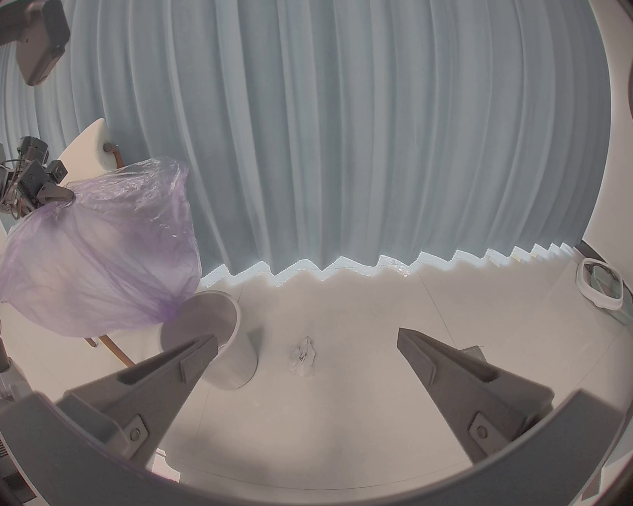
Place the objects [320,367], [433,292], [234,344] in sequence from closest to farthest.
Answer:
[234,344], [320,367], [433,292]

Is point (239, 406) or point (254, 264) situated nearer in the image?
point (239, 406)

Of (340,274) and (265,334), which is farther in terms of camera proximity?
(340,274)

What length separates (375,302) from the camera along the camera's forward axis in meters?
0.73

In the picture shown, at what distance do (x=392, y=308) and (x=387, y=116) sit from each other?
0.66 m

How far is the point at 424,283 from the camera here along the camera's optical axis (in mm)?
781

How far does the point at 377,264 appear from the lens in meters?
0.89

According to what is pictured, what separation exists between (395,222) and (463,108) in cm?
50.4

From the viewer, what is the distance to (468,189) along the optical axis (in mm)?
664

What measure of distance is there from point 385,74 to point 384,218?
1.693ft

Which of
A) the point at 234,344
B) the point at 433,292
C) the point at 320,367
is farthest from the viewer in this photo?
the point at 433,292

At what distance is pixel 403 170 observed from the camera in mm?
632

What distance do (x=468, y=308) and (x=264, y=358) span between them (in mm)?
782

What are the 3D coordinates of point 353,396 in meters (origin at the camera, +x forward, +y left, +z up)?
(0.461, -0.101, -0.388)

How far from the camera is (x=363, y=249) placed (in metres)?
0.85

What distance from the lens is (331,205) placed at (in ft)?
2.39

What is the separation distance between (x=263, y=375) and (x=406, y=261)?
76.0 cm

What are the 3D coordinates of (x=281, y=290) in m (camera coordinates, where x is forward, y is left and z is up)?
(0.810, 0.146, -0.159)

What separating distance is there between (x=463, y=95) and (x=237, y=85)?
74.9cm

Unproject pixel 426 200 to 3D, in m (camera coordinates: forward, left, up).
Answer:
(0.708, -0.442, 0.206)

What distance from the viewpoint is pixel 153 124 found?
1.559 feet

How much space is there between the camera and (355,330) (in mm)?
636

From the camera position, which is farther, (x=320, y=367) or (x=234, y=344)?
(x=320, y=367)
